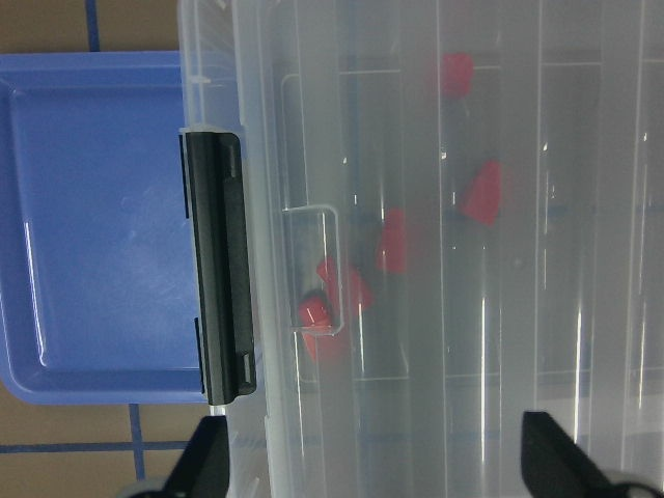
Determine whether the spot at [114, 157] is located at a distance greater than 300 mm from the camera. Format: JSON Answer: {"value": true}
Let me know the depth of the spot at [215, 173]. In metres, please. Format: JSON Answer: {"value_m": 0.295}
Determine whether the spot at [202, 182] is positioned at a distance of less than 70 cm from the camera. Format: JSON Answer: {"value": true}
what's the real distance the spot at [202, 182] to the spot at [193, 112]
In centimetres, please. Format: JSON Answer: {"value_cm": 4.3}
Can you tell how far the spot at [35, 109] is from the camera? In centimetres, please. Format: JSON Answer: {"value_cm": 45.2}
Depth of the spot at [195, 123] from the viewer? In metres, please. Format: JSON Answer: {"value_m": 0.294}
